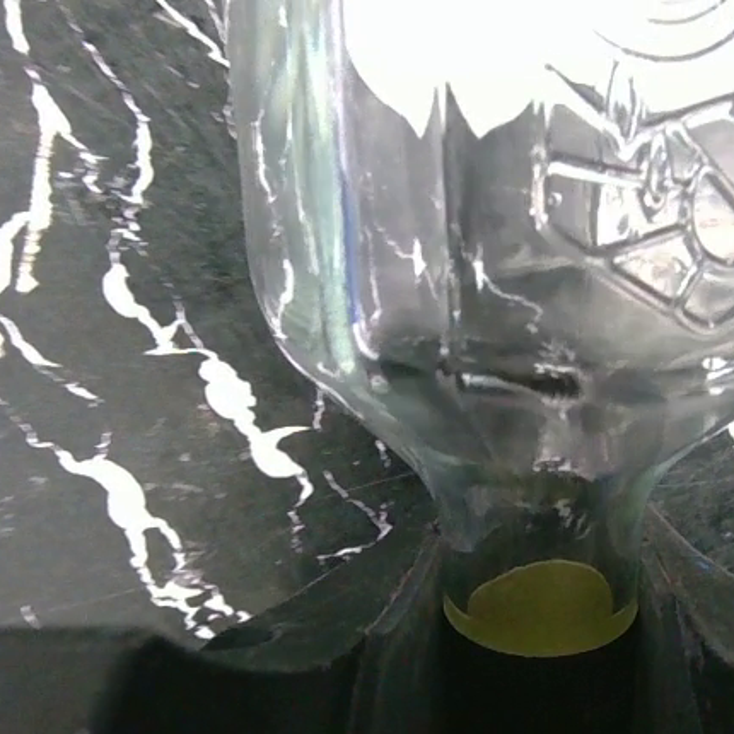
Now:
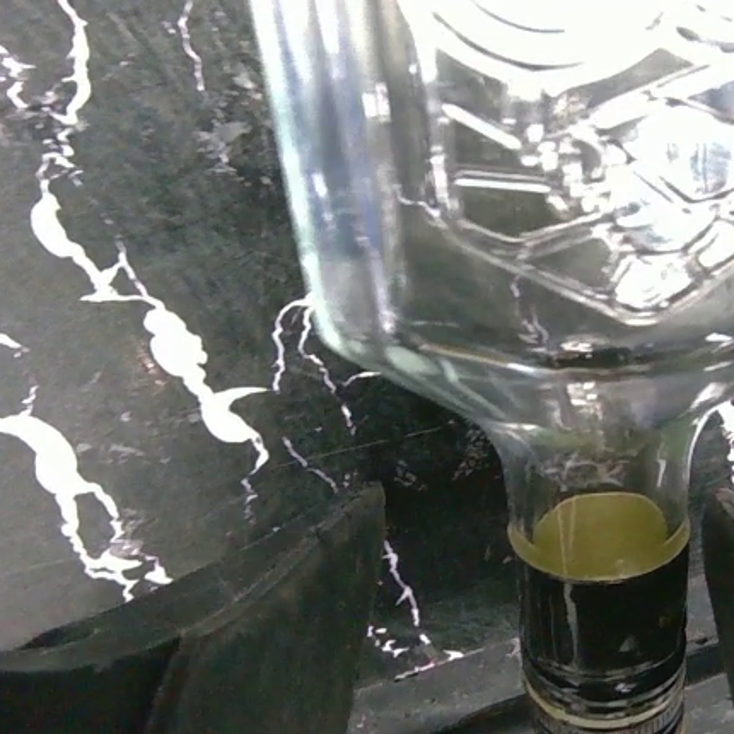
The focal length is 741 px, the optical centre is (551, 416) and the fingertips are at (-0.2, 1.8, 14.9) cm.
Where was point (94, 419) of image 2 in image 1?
[159, 460]
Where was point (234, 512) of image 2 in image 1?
[283, 542]
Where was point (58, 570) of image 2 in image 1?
[129, 599]
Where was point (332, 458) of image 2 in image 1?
[369, 489]
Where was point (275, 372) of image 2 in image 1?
[316, 412]
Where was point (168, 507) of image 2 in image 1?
[224, 539]
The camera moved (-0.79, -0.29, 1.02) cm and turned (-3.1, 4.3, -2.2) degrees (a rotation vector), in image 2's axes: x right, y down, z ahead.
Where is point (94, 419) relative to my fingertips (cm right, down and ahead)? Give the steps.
Same point in image 1: (159, 460)
Lens distortion: small
With the camera's turn undone = (159, 460) rotated by (3.1, -4.3, 2.2) degrees = (85, 404)
Disparity in y = 404 − 419 = -15 px
Pixels from centre = 404 − 416 = -12 px
Depth = (focal length × move down − pixels from centre × move ahead) ÷ disparity = (741 × (-0.29) − (-12) × 1.02) ÷ (-15) = (-214.89 − (-12.24)) ÷ (-15) = -202.65 ÷ (-15) = 13.5 cm
Right of the camera = (x − centre x) × depth ÷ focal length = (94 − 551) × 13.5 ÷ 741 = -8.3 cm
Down from the camera = (y − centre y) × depth ÷ focal length = (419 − 416) × 13.5 ÷ 741 = 0.1 cm
From the fingertips = (right, down, depth) − fingertips = (-8.3, 0.1, 13.5) − (-0.2, 1.8, 14.9) = (-8.1, -1.7, -1.4) cm
Between the fingers? no
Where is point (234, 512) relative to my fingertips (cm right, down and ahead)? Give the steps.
Same point in image 1: (283, 542)
Lens distortion: small
With the camera's turn undone = (283, 542) rotated by (3.1, -4.3, 2.2) degrees = (216, 493)
Disparity in y = 493 − 512 = -19 px
Pixels from centre = 493 − 416 = 77 px
Depth = (focal length × move down − pixels from centre × move ahead) ÷ disparity = (741 × (-0.29) − 77 × 1.02) ÷ (-19) = (-214.89 − 78.54) ÷ (-19) = -293.43 ÷ (-19) = 15.4 cm
Right of the camera = (x − centre x) × depth ÷ focal length = (234 − 551) × 15.4 ÷ 741 = -6.6 cm
Down from the camera = (y − centre y) × depth ÷ focal length = (512 − 416) × 15.4 ÷ 741 = 2.0 cm
From the fingertips = (right, down, depth) − fingertips = (-6.6, 2.0, 15.4) − (-0.2, 1.8, 14.9) = (-6.4, 0.2, 0.5) cm
Between the fingers? no
